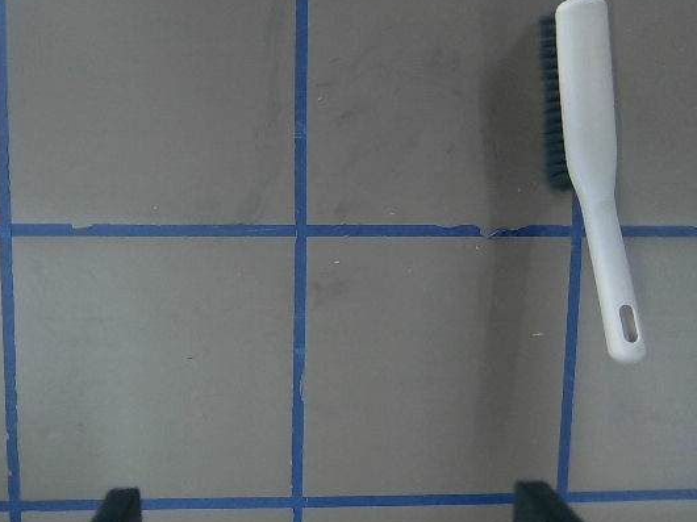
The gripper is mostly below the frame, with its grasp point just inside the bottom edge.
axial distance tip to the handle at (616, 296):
0.293 m
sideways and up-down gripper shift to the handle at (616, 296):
0.238 m right and 0.017 m up
